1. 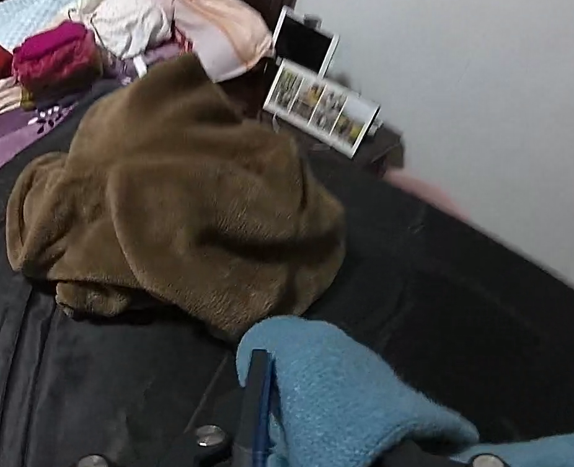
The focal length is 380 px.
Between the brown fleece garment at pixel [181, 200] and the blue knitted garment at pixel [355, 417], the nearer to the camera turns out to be the blue knitted garment.
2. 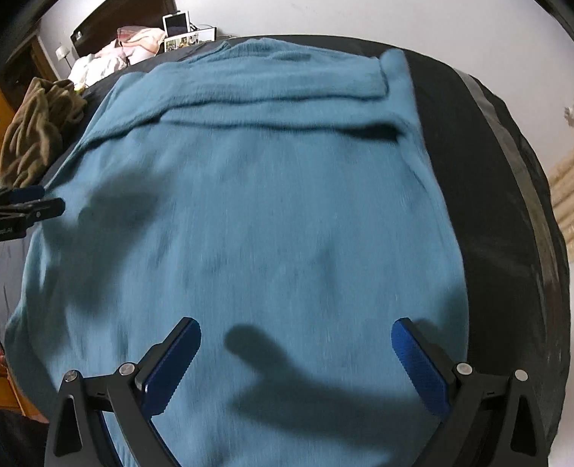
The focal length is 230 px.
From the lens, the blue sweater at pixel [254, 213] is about 158 mm away.
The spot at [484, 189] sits 161 mm from the camera.
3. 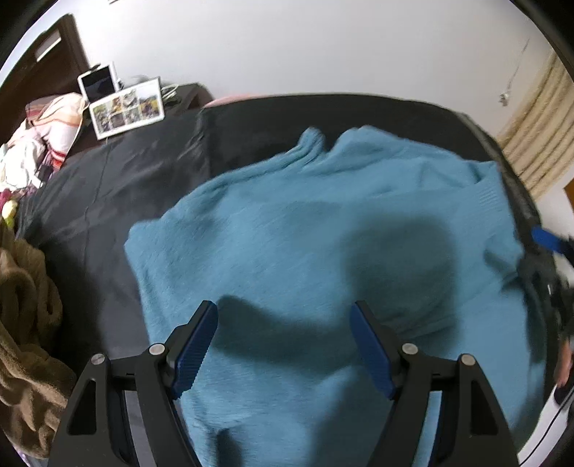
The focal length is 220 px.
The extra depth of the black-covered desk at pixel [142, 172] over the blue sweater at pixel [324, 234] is 72 mm.
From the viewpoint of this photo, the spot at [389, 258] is 156 mm away.
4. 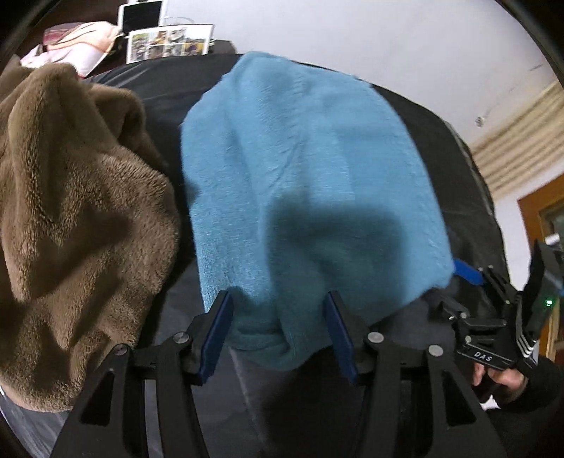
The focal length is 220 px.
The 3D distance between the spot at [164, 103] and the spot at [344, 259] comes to 236 mm.
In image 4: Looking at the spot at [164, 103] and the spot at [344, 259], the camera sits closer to the spot at [344, 259].
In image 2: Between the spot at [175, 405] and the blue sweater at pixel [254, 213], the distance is 140 mm.
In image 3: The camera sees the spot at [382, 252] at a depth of 156 mm.
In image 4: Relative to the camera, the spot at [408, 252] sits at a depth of 122 mm.
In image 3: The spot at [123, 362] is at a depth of 60 mm.
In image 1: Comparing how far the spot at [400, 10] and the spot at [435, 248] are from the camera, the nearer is the spot at [435, 248].
